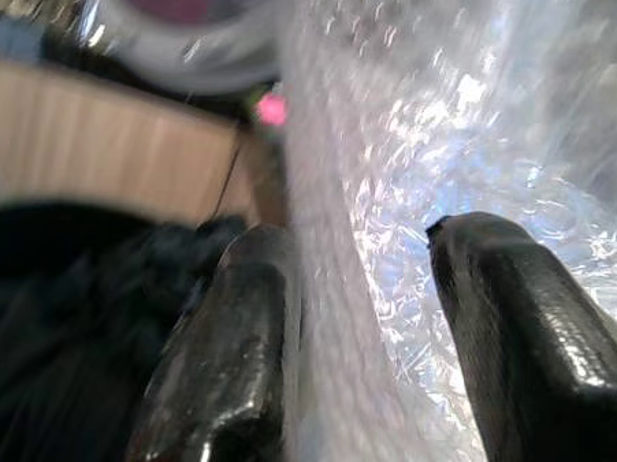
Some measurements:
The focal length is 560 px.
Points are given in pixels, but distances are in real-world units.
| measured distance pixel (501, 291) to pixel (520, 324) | 0.6 cm |
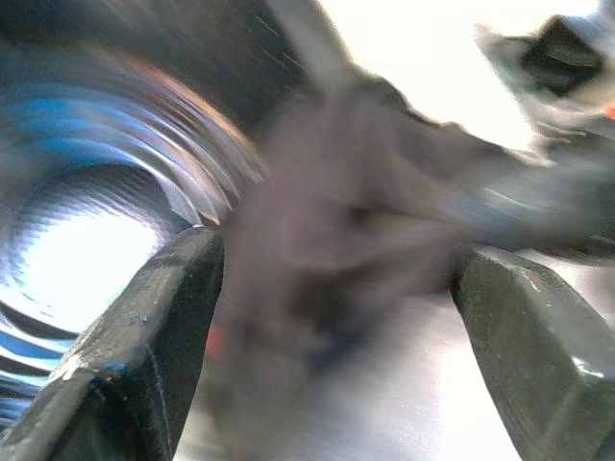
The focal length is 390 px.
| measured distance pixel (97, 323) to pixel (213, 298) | 3.2 cm |
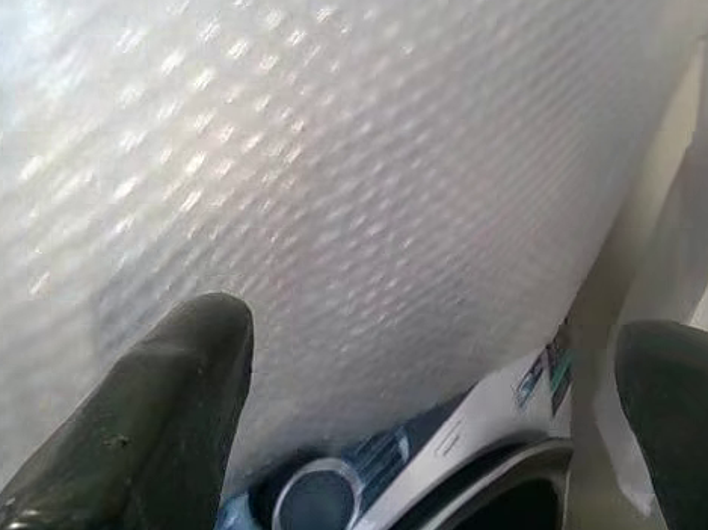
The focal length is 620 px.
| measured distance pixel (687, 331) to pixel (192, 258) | 11.7 cm |
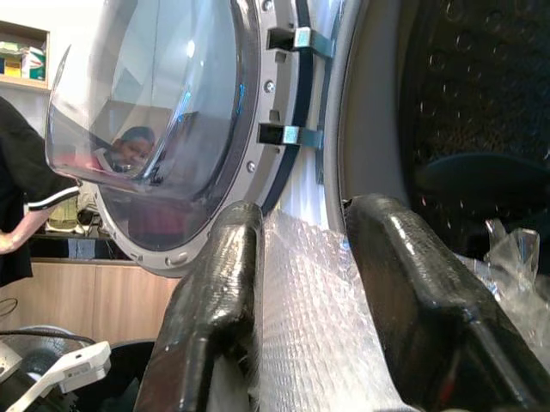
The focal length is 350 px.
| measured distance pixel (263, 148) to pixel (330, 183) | 7.4 cm |
